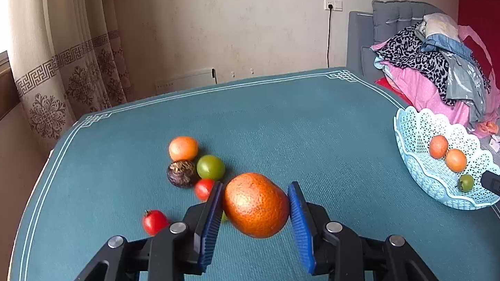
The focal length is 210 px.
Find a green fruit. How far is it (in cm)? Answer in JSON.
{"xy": [211, 167], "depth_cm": 24.7}
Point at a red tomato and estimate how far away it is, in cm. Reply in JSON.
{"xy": [153, 221], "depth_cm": 18.7}
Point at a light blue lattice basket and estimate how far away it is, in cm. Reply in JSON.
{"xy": [415, 128], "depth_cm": 28.2}
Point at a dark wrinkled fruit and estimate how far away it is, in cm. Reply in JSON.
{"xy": [180, 172], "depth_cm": 24.7}
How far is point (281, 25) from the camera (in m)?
1.346
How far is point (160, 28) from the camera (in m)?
1.131
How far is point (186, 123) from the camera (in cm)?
36.9
